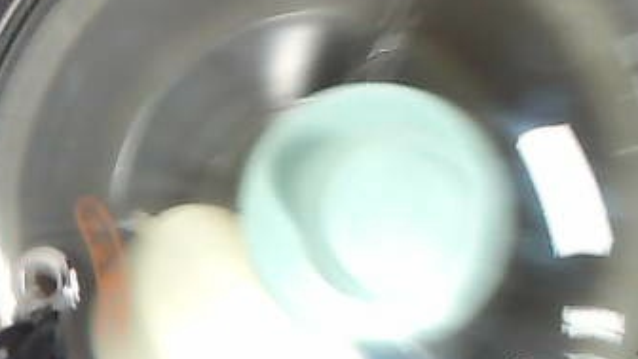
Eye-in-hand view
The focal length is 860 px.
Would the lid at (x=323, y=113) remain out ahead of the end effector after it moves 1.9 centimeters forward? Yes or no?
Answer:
Yes
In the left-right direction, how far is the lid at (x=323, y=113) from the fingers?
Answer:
0.9 centimeters left
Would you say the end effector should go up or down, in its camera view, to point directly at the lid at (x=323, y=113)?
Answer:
Up
